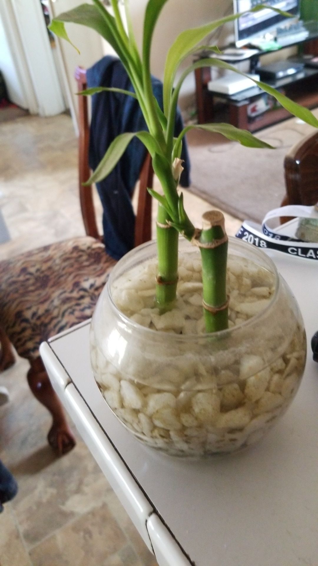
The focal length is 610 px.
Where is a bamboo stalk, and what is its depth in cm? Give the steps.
Pixel: (214, 270)
Edge pixels: (211, 210), (216, 330)
Apparent span = sqrt((216 - 211)^2 + (330 - 210)^2) = 120 px
Actual span ≈ 7.9 cm
Depth = focal length * actual span / apparent span = 610 * 7.9 / 120 = 40.2 cm
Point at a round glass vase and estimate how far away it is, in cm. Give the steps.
Pixel: (201, 364)
Edge pixels: (97, 381), (304, 342)
Apparent span = sqrt((304 - 97)^2 + (381 - 342)^2) = 211 px
Actual span ≈ 15.1 cm
Depth = focal length * actual span / apparent span = 610 * 15.1 / 211 = 43.7 cm
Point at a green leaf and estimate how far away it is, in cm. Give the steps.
Pixel: (190, 43)
Edge pixels: (163, 80), (265, 4)
Apparent span = sqrt((265 - 163)^2 + (80 - 4)^2) = 127 px
Actual span ≈ 8.3 cm
Depth = focal length * actual span / apparent span = 610 * 8.3 / 127 = 39.9 cm
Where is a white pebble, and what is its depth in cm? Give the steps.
Pixel: (234, 418)
Edge pixels: (216, 424), (251, 414)
Apparent span = sqrt((251 - 216)^2 + (424 - 414)^2) = 36 px
Actual span ≈ 2.6 cm
Depth = focal length * actual span / apparent span = 610 * 2.6 / 36 = 44.1 cm
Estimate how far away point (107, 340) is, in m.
0.458
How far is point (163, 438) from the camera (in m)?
0.445
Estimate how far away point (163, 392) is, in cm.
42.7
